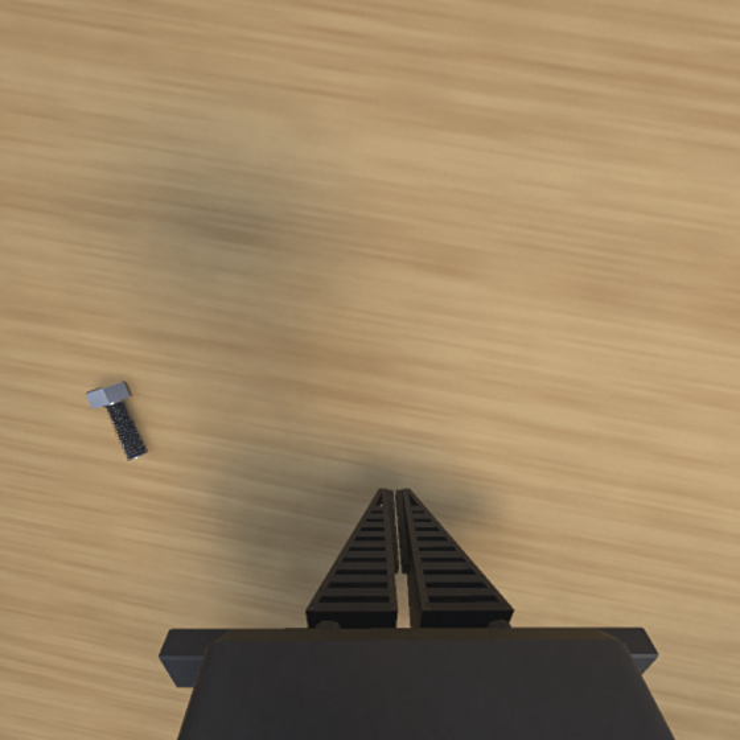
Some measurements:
The bolt seen at (119, 416) lies at roughly 5.5 inches from the camera.
The spot at pixel (179, 173) lies at roughly 5.2 inches from the camera.
The spot at pixel (378, 484) lies at roughly 5.8 inches from the camera.
The spot at pixel (660, 225) lies at roughly 5.0 inches from the camera.
The spot at pixel (54, 217) lies at roughly 5.4 inches from the camera.
The spot at pixel (264, 576) lies at roughly 6.2 inches from the camera.
The 3D distance between the bolt seen at (119, 416) and the spot at pixel (54, 217) comes to 3.1 inches.
In camera coordinates, the spot at pixel (648, 323) has a depth of 5.2 inches.
